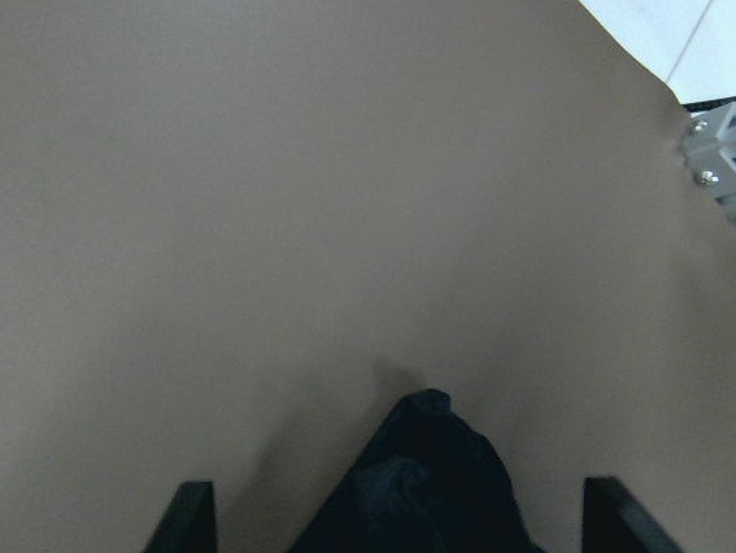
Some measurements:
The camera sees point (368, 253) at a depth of 0.250 m.
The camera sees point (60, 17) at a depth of 0.217 m.
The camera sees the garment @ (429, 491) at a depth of 0.200 m.
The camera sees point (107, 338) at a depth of 0.202 m.
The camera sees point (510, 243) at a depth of 0.282 m.
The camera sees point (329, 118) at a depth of 0.255 m.
